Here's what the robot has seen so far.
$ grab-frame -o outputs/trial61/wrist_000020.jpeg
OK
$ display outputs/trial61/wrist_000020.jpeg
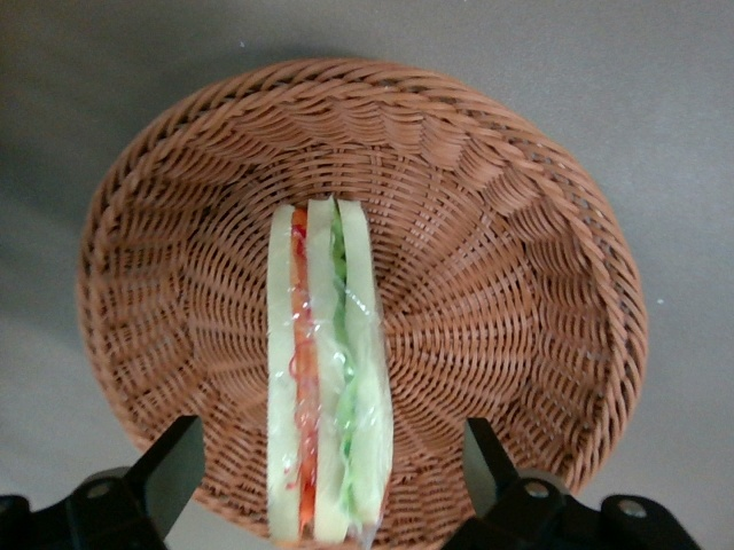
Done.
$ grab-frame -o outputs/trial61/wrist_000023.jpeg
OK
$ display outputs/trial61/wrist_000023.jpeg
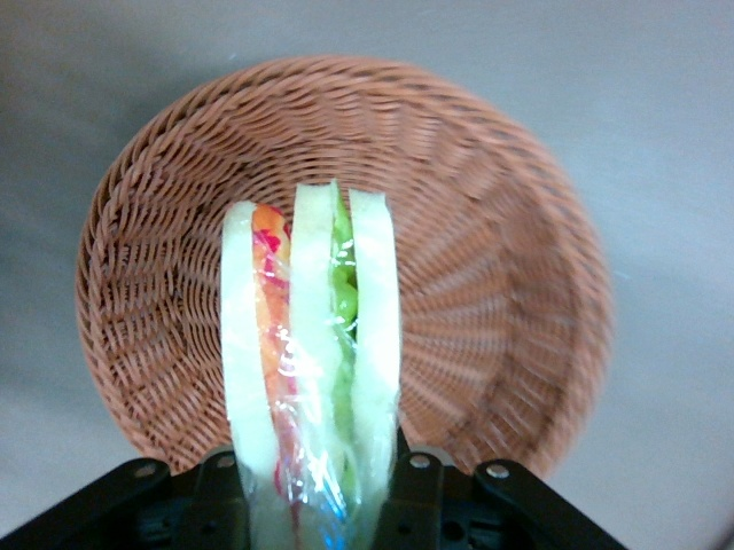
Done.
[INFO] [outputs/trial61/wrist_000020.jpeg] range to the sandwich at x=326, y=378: 19.0 centimeters
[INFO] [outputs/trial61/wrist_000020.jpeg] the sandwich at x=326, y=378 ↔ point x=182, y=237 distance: 13.1 centimeters
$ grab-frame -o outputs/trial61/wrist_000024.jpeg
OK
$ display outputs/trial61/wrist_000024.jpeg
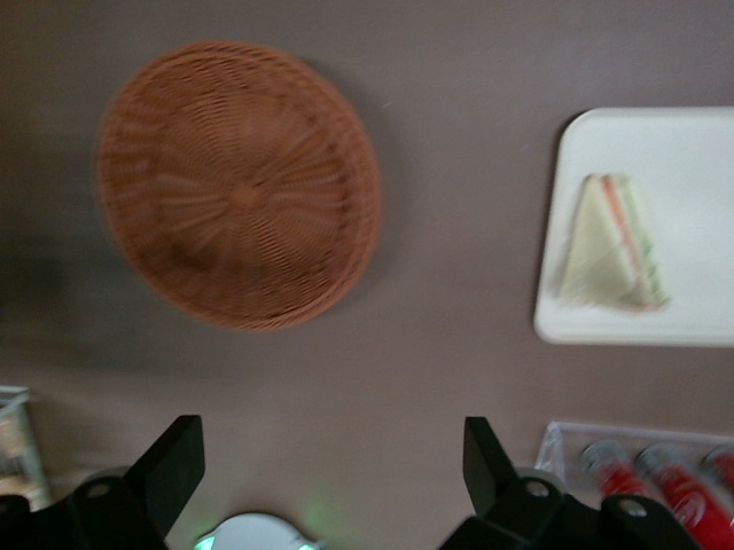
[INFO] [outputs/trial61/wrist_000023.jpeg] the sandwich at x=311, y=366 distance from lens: 11.0 centimeters
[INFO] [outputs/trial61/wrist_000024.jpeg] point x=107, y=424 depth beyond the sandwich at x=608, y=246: 14.7 centimeters
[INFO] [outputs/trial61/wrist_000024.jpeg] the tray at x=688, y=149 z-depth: 45.6 centimeters
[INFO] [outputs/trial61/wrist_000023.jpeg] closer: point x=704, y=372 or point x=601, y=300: point x=601, y=300
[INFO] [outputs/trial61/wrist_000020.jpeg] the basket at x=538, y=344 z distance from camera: 25.3 centimeters
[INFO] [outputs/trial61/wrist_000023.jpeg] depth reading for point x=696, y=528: 33.2 centimeters
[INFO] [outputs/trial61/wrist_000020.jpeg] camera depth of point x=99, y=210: 21.3 centimeters
